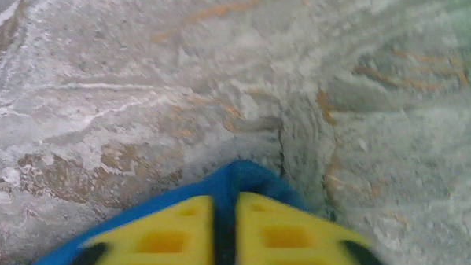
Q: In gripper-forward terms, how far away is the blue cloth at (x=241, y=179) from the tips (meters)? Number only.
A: 0.021
